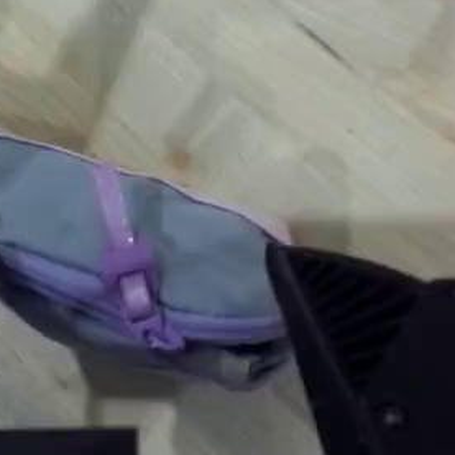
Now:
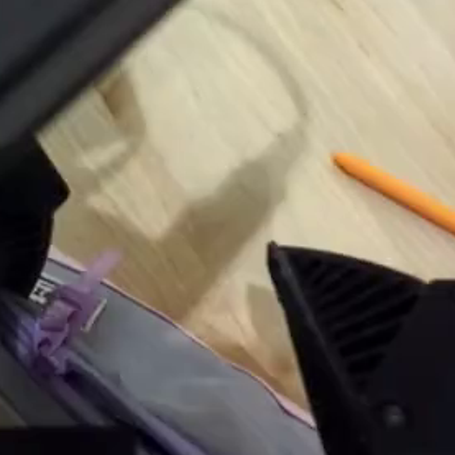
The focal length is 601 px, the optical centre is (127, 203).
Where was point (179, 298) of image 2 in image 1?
[69, 125]
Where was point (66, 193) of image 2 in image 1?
out of view
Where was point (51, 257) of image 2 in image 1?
out of view
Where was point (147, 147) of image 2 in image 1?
out of view
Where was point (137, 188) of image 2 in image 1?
[9, 37]
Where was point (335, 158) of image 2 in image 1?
out of view
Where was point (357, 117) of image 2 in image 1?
out of view
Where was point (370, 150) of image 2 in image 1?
out of view
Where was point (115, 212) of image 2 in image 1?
out of view
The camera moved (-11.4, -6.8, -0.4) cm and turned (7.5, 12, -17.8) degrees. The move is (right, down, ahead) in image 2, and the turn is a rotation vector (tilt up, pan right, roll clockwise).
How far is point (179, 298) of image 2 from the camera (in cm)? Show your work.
Match in image 1: (69, 125)
Lens distortion: small
With the camera's turn undone = (69, 125) rotated by (-7.5, -12, 17.8) degrees = (-44, 167)
Disparity in x = -44 - 179 = -223 px
Pixels from centre = -44 - 127 = -171 px
Depth = (focal length * move right - pixels from centre * move ahead) / disparity = (601 * (-11.4) - (-171) * (-0.4)) / (-223) = (-6851.4 - 68.4) / (-223) = -6919.8 / (-223) = 31.0 cm
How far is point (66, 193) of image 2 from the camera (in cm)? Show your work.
Match in image 1: out of view, so can't triangulate
Depth by eye ~ 23.0 cm
